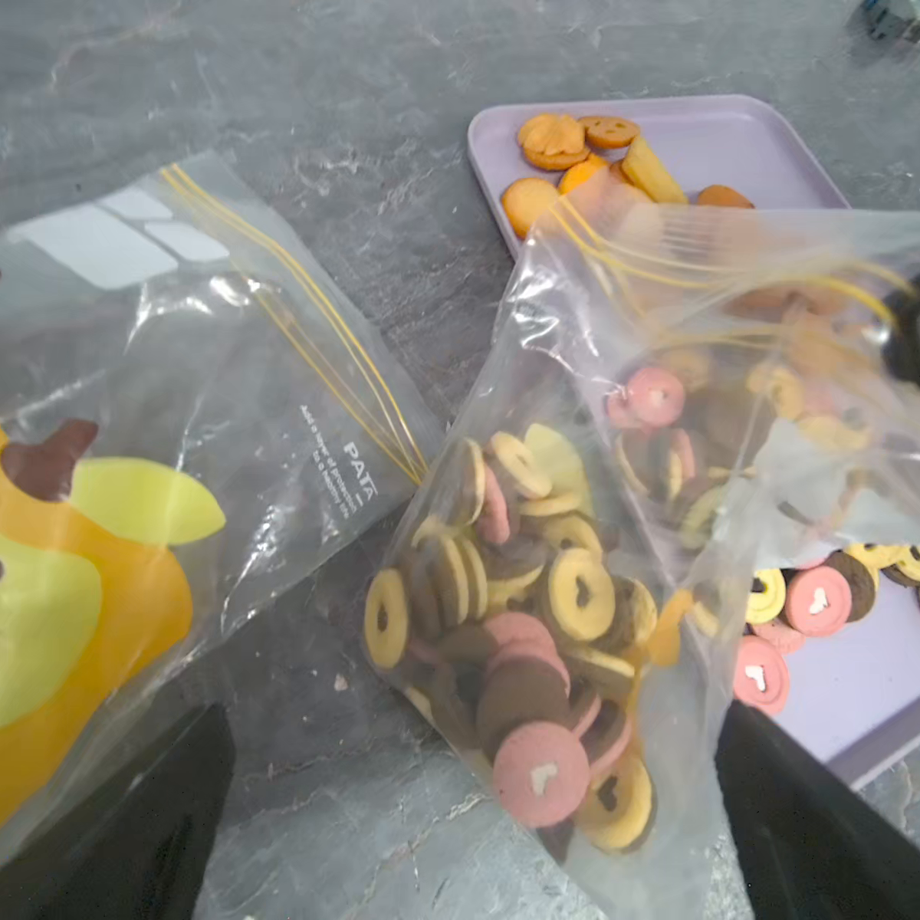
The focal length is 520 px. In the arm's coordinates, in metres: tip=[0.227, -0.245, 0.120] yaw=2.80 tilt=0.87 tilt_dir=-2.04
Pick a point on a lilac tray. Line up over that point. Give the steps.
Lilac tray: at (905, 686)
Spot straight below the gripper: (424, 705)
Error right in the image ≈ 0.212 m
Error up in the image ≈ 0.005 m
Image right, in the arm's axes = (cos(yaw), sin(yaw)) = (cos(2.80), sin(2.80)) = (-0.942, 0.335)
Image up, in the arm's axes = (-sin(yaw), cos(yaw)) = (-0.335, -0.942)
Move = error right · image right + error up · image up = 0.212 · (-0.942, 0.335) + 0.005 · (-0.335, -0.942) = (-0.201, 0.066) m
New position = tip + move = (0.227, -0.245) + (-0.201, 0.066) = (0.026, -0.179) m
Length of the move = √((-0.201)² + 0.066²) = 0.212 m
Lined up before the move (within 0.02 m)? 0.212 ≥ 0.02, so no
